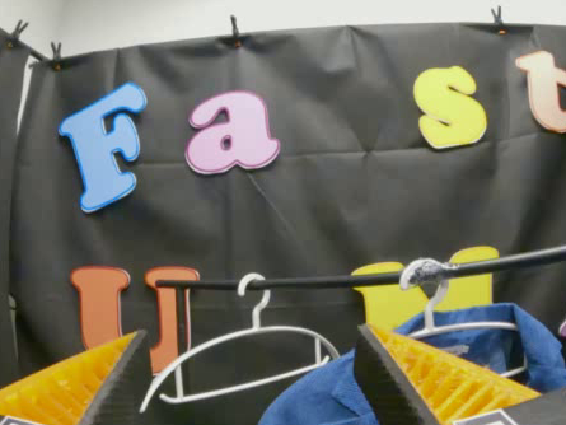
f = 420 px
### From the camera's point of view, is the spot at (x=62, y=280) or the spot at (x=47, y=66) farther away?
Looks like the spot at (x=47, y=66).

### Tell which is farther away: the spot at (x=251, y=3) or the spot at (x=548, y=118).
The spot at (x=251, y=3).

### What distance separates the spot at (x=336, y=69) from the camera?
The depth is 92.4 centimeters.

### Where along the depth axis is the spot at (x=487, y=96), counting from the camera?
Around 87.4 centimeters.

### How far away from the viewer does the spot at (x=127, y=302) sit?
It's roughly 80.7 centimeters from the lens.

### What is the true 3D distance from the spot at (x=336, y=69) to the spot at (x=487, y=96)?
roughly 39.1 centimeters

